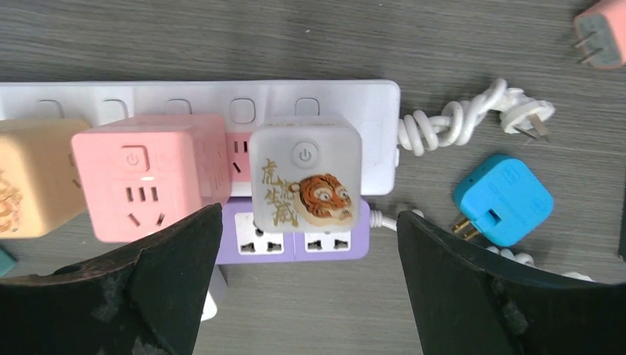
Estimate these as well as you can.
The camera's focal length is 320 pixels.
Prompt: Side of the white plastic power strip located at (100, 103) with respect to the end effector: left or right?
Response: Left

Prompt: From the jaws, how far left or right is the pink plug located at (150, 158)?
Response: 7.7 centimeters to the left

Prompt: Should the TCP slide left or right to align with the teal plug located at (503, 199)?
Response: Right

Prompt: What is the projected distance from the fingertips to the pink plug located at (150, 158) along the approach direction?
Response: 2.3 centimeters

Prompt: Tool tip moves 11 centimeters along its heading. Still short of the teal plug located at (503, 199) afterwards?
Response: No

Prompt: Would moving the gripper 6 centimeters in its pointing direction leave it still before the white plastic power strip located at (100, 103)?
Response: Yes

